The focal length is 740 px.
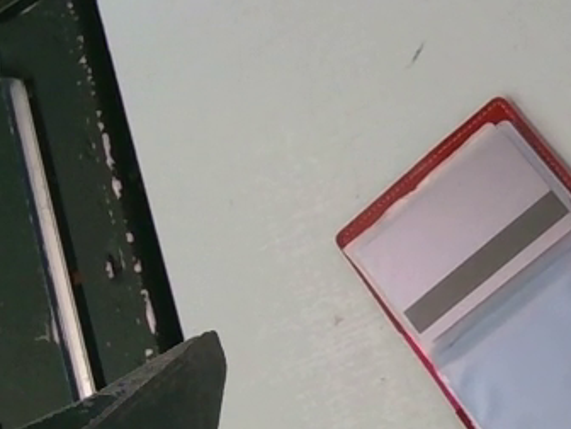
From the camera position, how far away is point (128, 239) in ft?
1.388

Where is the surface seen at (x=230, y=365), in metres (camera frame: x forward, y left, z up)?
(0.380, 0.027, -0.077)

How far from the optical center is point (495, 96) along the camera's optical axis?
1.088 ft

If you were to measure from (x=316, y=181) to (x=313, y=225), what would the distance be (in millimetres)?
22

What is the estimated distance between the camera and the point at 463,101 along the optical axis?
13.36 inches

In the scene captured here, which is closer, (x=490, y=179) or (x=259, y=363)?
(x=490, y=179)

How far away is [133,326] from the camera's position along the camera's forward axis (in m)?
0.412

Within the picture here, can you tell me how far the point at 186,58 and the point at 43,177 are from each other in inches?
4.48

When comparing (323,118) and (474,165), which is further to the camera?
(323,118)

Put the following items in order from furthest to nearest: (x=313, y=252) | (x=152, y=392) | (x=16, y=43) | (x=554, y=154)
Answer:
(x=16, y=43) > (x=313, y=252) > (x=554, y=154) > (x=152, y=392)

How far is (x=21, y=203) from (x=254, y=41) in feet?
0.559

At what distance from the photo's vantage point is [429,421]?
323mm

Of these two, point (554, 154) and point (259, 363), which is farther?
point (259, 363)

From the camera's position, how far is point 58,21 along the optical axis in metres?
0.474

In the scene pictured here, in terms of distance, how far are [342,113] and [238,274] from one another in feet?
0.321

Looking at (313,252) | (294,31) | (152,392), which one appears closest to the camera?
(152,392)

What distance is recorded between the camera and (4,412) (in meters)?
0.443

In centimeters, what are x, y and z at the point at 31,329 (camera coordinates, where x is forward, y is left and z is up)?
(44.3, 14.1, -6.6)

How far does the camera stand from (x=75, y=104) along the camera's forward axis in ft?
1.504

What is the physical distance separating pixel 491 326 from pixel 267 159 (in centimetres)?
14.9

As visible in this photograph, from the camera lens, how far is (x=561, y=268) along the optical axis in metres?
0.294

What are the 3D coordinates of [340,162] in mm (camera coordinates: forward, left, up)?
(367, -29, 25)

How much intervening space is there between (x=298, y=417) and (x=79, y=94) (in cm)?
23.1
